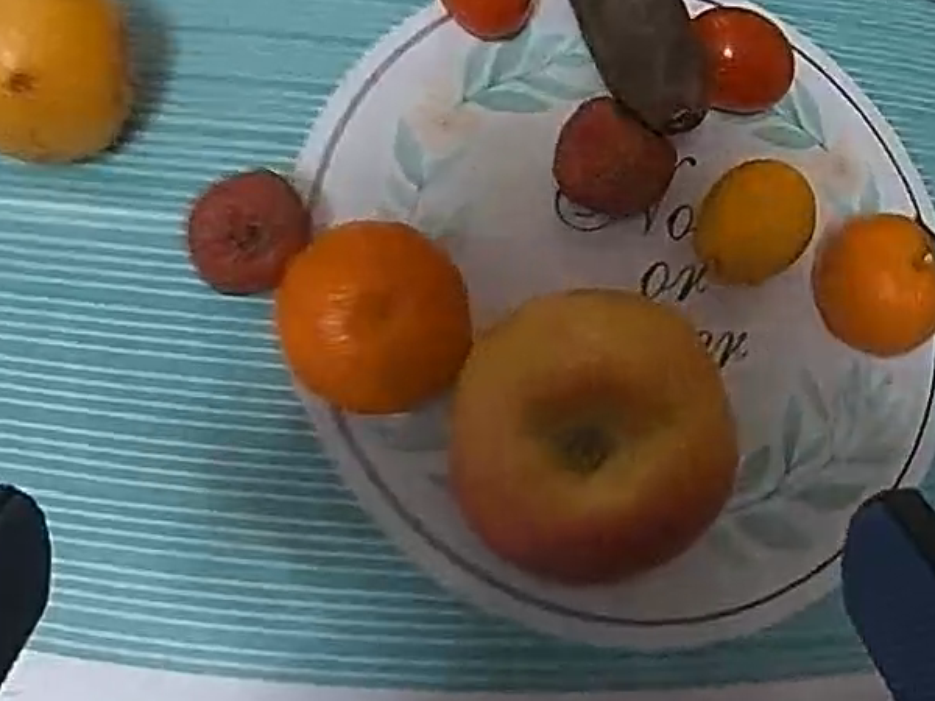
[request] Seen from behind a backlit sign showing this photo, does the lychee appear to the right or left of the large orange near [33, 59]?
[a] right [b] left
[reply] b
[request] To make the large orange near [33, 59]'s bounding box enclose the lychee as well, do you extend it on the left or right side?
[a] left [b] right
[reply] b
[request] In top-left-origin pixel coordinates, is the y of the red-yellow apple minus the y of the lychee negative or positive?
[a] negative [b] positive
[reply] b
